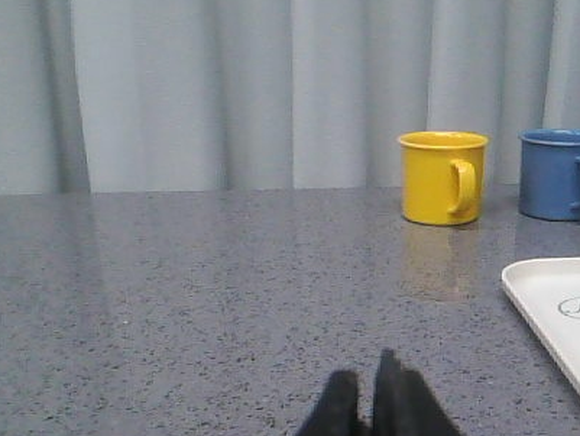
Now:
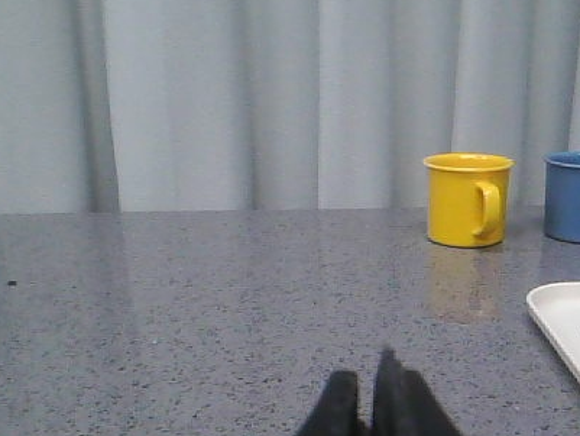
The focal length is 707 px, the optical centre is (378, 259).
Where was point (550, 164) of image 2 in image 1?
[525, 141]
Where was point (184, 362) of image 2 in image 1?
[156, 343]
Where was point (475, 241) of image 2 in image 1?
[450, 219]
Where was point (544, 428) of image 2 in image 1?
[517, 401]
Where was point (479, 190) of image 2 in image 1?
[454, 168]
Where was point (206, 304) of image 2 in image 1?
[178, 285]
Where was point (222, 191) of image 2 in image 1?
[194, 172]
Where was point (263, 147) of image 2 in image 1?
[236, 126]
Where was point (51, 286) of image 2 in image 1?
[19, 268]
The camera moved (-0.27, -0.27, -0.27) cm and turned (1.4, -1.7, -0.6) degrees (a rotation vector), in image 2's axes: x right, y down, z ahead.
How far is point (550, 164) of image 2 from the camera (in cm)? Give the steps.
In image 1: (525, 141)
Lens distortion: small
Without the rotation = (525, 141) rotated by (-1.4, 1.7, 0.6) degrees = (548, 160)
Disparity in y = 160 - 164 = -4 px, too small to triangulate
Estimated depth ≈ 60.9 cm
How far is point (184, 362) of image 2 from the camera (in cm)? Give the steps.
In image 1: (156, 343)
Lens distortion: small
Without the rotation = (156, 343) rotated by (-1.4, 1.7, 0.6) degrees = (177, 358)
Disparity in x = 177 - 184 = -7 px, too small to triangulate
Estimated depth ≈ 38.6 cm
